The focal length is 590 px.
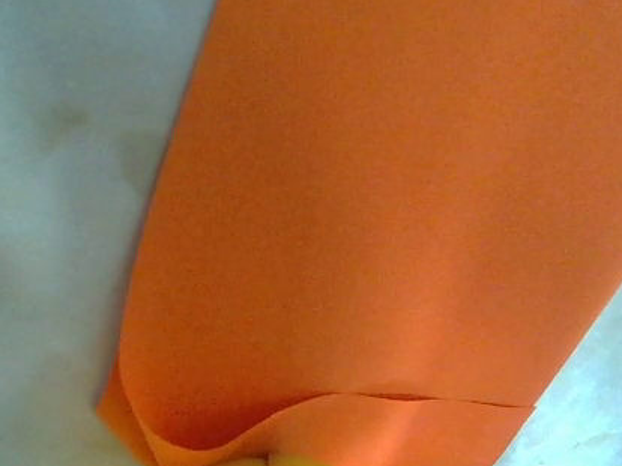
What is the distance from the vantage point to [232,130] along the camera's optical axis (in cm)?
6.1

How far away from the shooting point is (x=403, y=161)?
0.08 metres

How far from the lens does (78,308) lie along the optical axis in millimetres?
59

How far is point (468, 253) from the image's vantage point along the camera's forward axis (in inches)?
3.74

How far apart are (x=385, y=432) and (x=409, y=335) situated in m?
0.02

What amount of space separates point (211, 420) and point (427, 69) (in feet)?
0.17

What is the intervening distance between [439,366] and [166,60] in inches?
2.92

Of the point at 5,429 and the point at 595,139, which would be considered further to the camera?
the point at 595,139

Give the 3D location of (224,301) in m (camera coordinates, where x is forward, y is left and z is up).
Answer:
(0.071, 0.011, -0.008)

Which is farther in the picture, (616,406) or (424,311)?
(616,406)

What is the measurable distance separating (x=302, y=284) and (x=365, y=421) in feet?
0.12

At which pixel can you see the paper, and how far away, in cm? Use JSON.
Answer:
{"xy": [415, 155], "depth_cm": 7.8}

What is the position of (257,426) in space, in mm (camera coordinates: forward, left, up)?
(85, 8, -28)

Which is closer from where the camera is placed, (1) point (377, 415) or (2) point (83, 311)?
(2) point (83, 311)

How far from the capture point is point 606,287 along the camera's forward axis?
0.13 metres

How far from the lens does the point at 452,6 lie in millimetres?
70

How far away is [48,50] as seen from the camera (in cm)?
4.7

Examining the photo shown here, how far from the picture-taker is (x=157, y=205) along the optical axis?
5.9 centimetres
